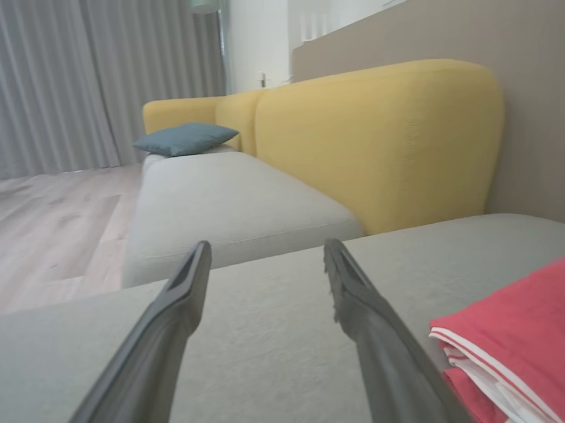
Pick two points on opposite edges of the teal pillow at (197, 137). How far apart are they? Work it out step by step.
Actual size ≈ 58.1 cm
Opposite edges: (140, 149), (235, 130)
Size in the image = √((235 − 140)² + (149 − 130)²) = 97 px
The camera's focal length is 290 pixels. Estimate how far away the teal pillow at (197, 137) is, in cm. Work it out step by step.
Depth = focal length × actual size / size in the image = 290 × 58.1 / 97 = 173.7 cm
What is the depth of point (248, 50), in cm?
242.5
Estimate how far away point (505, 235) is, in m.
0.473
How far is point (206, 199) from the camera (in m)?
0.769
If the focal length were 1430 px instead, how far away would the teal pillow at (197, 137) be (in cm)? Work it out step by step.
Depth = focal length × actual size / size in the image = 1430 × 58.1 / 97 = 856.5 cm
